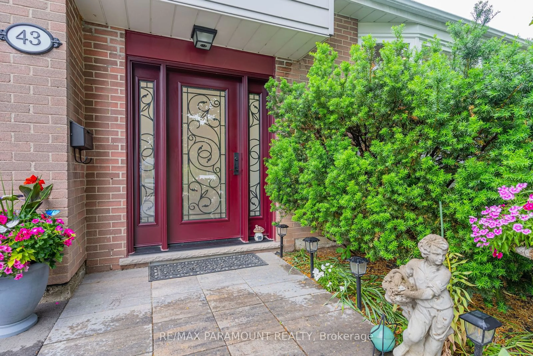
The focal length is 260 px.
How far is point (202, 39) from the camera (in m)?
2.81
